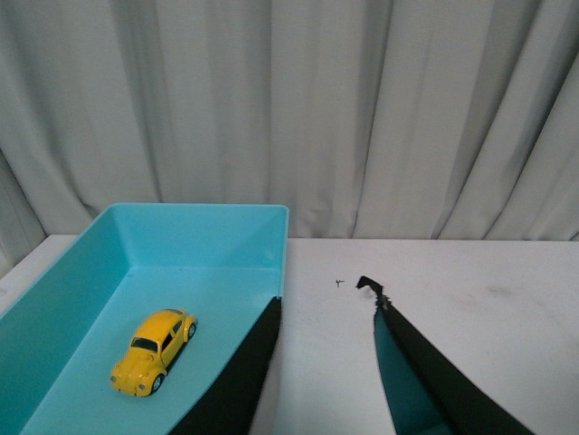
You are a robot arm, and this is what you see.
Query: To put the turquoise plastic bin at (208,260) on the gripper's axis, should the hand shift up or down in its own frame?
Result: Move the gripper down.
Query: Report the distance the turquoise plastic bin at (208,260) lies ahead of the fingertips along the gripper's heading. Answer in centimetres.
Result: About 34.4cm, forward only.
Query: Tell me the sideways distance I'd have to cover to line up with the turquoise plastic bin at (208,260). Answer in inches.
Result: Best guess: 4.9in to the left.
